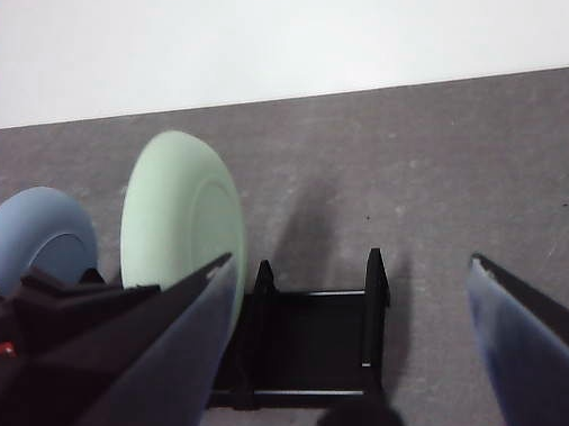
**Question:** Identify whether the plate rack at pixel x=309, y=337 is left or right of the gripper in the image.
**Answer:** Left!

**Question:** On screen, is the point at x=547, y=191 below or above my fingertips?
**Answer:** In the camera image, the point at x=547, y=191 is above the fingertips.

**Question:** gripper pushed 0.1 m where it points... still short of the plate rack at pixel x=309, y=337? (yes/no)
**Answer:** Yes.

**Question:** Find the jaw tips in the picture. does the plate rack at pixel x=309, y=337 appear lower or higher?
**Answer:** In the picture, the plate rack at pixel x=309, y=337 appears lower than the jaw tips.

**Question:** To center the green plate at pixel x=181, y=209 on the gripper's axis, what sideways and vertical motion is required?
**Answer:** Move the gripper 127 mm to the left and 93 mm down.

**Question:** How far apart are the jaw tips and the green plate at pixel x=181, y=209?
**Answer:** 275 mm from the fingertips.

